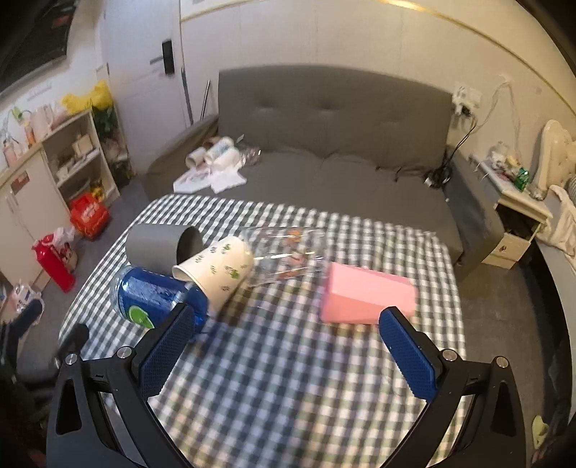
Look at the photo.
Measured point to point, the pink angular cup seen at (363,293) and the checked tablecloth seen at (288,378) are 11.4 centimetres apart.
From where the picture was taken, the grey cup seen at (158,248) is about 24.0 centimetres away.
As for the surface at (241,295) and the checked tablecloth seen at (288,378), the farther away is the surface at (241,295).
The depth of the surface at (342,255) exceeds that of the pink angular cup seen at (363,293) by 10.1 centimetres.
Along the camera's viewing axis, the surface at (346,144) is 92.7 centimetres out.
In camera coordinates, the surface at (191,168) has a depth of 95.1 centimetres.
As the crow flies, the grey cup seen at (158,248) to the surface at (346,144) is 92.8 centimetres.
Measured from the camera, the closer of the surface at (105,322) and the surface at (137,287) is the surface at (137,287).
